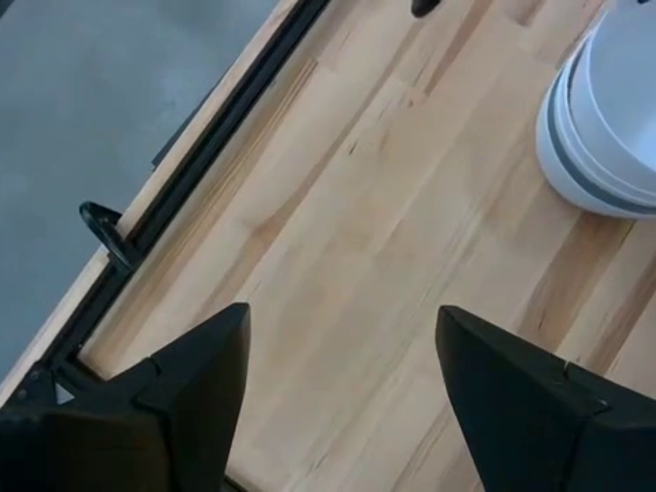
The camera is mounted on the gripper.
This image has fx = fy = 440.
1. 21 inches — is point (x=153, y=321) closer than that to the camera?
yes
2. Check whether the distance from the camera to point (x=265, y=198) is below 10 inches.
no
3. Give the depth of point (x=23, y=155) relative to the camera. Round it.
About 55 inches.
4. I want to know how far point (x=439, y=394) is from point (x=192, y=130). Round it.
Roughly 14 inches.
5. Point (x=127, y=164) — depth? Round it.
Point (x=127, y=164) sits about 54 inches away.
6. How far does point (x=120, y=155) lie from the point of view of this shot? Round it.
The camera is 55 inches from point (x=120, y=155).
